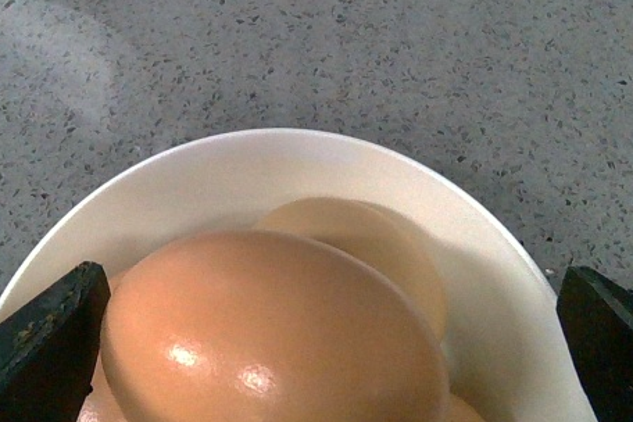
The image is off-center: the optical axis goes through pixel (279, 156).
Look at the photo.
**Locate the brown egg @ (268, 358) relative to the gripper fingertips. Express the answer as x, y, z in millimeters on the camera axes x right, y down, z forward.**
(-9, 6, -22)

